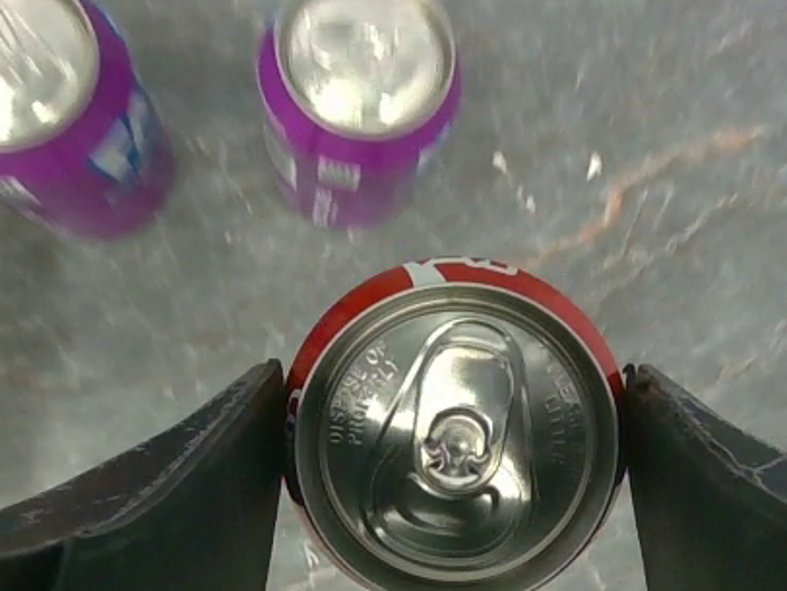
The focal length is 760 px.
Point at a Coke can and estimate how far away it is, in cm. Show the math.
Pixel: (456, 467)
Edges: (289, 434), (617, 434)
Apparent span = 617 - 289 = 328 px
True span ≈ 5.4 cm
Depth = focal length · true span / apparent span = 760 · 5.4 / 328 = 12.5 cm
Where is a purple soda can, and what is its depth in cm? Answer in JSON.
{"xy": [4, 72], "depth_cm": 20.1}
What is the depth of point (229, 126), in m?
0.33
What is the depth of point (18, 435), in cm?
29.4
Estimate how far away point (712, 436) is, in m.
0.11
